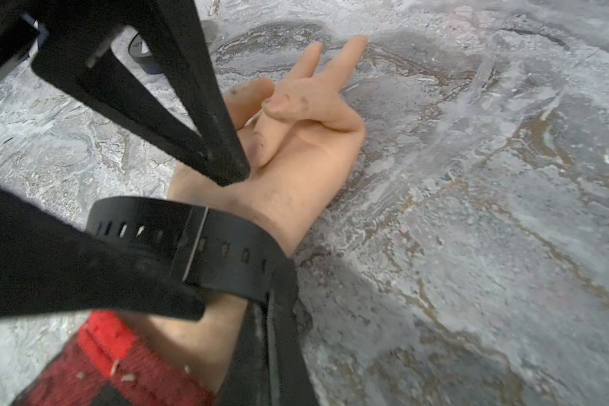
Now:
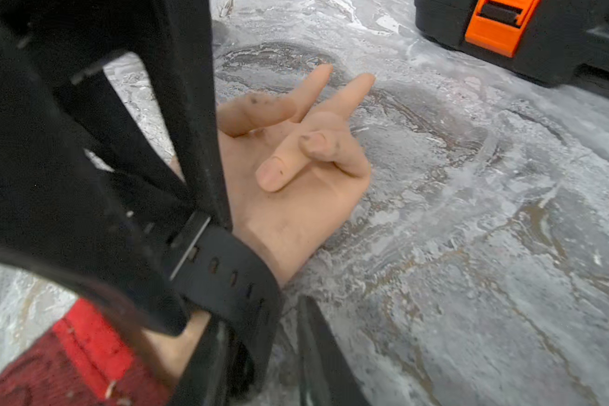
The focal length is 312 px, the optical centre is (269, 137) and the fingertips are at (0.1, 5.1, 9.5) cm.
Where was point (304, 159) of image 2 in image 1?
[283, 125]
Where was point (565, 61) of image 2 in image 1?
out of view
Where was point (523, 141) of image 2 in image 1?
[521, 57]
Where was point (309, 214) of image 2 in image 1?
[300, 178]
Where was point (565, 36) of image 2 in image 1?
out of view
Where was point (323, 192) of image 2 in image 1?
[312, 154]
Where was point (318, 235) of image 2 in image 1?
[314, 196]
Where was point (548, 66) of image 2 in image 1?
out of view
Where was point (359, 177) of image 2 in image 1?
[351, 132]
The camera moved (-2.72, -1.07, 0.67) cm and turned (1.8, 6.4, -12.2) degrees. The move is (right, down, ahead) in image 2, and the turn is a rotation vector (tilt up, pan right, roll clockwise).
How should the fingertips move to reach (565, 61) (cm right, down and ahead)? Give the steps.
Same point in image 1: out of view, so can't triangulate
Estimated depth ~ 21.6 cm
Right of the camera ~ 20.7 cm
Down from the camera ~ -5.0 cm
From the fingertips = (right, down, depth) - fingertips = (20.7, -5.0, 21.6) - (0.1, 5.1, 9.5) = (20.6, -10.1, 12.1) cm
Between the fingers? no
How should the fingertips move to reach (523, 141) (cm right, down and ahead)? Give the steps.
Same point in image 1: (521, 57)
Lens distortion: small
With the camera's turn undone = (521, 57) rotated by (-1.8, -6.4, 12.2) degrees = (476, 120)
Shift in x = 476 - 523 = -47 px
Pixels from centre = 476 - 269 = 207 px
Depth = (focal length * move right - pixels from centre * move ahead) / shift = (312 * (-2.72) - 207 * 0.67) / (-47) = (-848.64 - 138.69) / (-47) = -987.33 / (-47) = 21.0 cm
Right of the camera = (x - centre x) * depth / focal length = (523 - 269) * 21.0 / 312 = 17.1 cm
Down from the camera = (y - centre y) * depth / focal length = (141 - 137) * 21.0 / 312 = 0.3 cm
From the fingertips = (right, down, depth) - fingertips = (17.1, 0.3, 21.0) - (0.1, 5.1, 9.5) = (17.0, -4.8, 11.5) cm
Between the fingers? no
